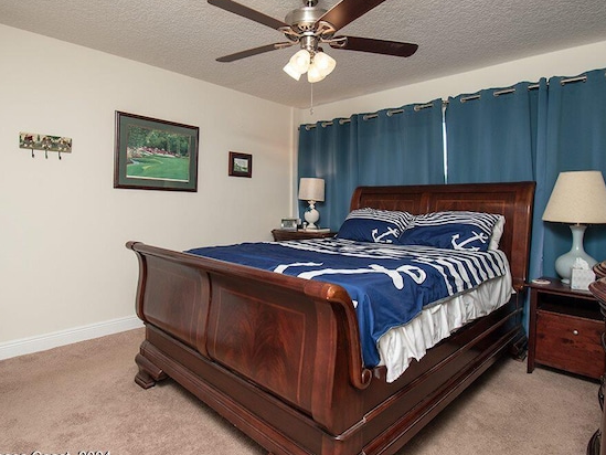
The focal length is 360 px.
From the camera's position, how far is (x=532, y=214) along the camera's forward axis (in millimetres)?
2973

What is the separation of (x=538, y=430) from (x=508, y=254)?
4.62 ft

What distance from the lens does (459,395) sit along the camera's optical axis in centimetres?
232

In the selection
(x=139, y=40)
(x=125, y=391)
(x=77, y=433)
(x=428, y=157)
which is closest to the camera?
(x=77, y=433)

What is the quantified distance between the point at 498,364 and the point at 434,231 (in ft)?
3.48

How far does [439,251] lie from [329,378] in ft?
5.33

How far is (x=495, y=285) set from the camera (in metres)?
2.55

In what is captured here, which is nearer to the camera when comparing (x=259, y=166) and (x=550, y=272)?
(x=550, y=272)

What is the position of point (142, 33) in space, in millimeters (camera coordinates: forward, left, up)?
(2619, 1199, 1449)

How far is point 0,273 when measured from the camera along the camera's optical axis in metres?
2.57

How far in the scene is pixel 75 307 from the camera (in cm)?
295

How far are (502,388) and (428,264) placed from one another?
1123mm

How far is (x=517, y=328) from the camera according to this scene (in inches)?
115

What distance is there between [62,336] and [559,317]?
3.68 meters

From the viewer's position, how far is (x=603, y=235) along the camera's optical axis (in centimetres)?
276

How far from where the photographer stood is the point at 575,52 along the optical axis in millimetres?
2892

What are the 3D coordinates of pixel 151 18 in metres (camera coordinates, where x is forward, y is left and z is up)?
(2.39, 1.04, 1.43)

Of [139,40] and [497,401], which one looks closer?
[497,401]

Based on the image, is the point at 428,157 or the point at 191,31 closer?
the point at 191,31

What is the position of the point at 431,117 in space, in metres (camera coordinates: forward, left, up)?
(3.54, -1.23, 1.07)

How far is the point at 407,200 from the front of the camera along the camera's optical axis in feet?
11.8

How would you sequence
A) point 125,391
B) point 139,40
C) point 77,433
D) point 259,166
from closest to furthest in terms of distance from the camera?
point 77,433, point 125,391, point 139,40, point 259,166

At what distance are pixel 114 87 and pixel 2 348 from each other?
222 centimetres
